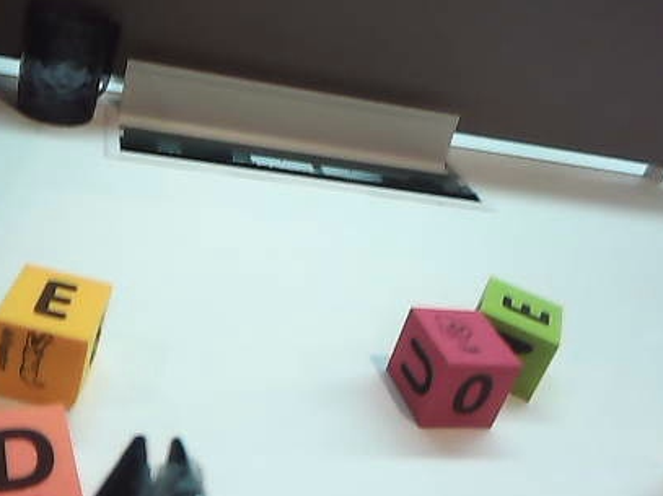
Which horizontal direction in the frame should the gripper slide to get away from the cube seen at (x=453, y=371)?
left

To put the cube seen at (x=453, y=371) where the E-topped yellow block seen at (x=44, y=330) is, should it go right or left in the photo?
left

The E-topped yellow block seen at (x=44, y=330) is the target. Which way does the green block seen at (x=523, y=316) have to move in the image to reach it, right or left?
left

